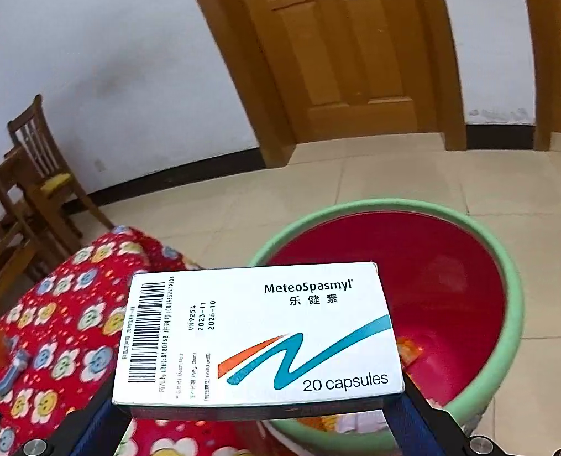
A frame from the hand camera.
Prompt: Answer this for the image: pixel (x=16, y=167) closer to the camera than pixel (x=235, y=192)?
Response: Yes

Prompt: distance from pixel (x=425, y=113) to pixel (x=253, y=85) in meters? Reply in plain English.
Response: Straight-line distance, pixel (x=425, y=113) to pixel (x=253, y=85): 0.83 m.

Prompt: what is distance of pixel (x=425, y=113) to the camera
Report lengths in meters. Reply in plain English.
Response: As far as I can tell, pixel (x=425, y=113) is 1.52 m from the camera.

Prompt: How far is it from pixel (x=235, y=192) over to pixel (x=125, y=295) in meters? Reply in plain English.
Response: Pixel (x=235, y=192) and pixel (x=125, y=295) sit about 1.36 m from each other.

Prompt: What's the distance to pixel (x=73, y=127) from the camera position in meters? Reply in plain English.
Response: Along the camera's viewing axis, pixel (x=73, y=127) is 1.83 m out.

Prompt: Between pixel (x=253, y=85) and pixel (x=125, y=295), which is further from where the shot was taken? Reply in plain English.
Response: Ranking pixel (x=125, y=295) and pixel (x=253, y=85) by depth, the farther comes out as pixel (x=253, y=85).

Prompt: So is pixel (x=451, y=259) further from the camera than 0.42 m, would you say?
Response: No

